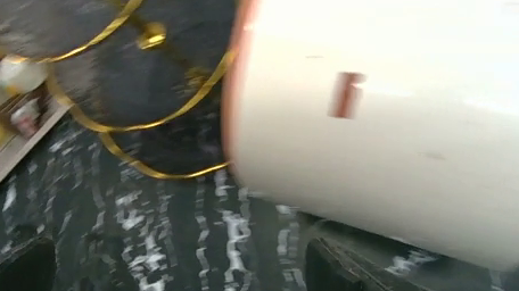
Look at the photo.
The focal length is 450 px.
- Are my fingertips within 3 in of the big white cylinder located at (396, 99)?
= No
